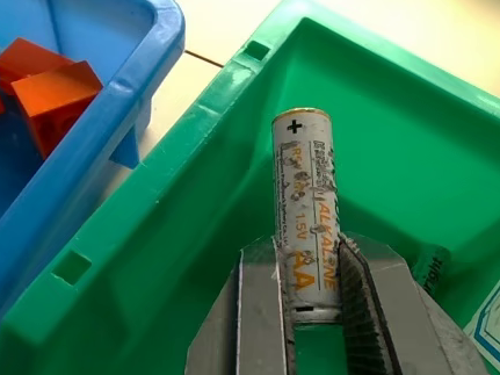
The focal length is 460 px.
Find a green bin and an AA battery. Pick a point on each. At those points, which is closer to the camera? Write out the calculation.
Green bin: at (145, 330), depth ≈ 18.0 cm
AA battery: at (308, 211), depth ≈ 10.3 cm
Depths: 10.3 < 18.0
Closer: AA battery
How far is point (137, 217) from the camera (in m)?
0.120
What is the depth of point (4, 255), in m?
0.124
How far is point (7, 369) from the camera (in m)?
0.100
